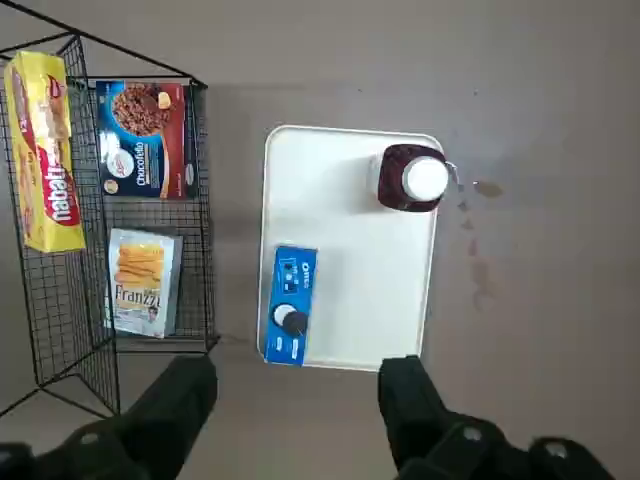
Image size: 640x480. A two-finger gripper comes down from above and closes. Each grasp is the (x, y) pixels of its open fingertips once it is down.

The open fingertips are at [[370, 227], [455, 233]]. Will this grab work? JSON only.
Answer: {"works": false, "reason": "misses"}

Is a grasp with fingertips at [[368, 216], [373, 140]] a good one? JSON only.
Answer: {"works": false, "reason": "misses"}

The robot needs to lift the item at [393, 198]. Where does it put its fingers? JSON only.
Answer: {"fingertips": [[374, 177], [460, 182]]}

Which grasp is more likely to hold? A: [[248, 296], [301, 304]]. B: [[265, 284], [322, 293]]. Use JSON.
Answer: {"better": "B", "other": "finger_hits_object"}

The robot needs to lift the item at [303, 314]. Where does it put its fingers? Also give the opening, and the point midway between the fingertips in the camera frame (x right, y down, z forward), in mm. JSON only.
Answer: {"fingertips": [[265, 298], [318, 306]], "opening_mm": 83, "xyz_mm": [-48, 90, 598]}

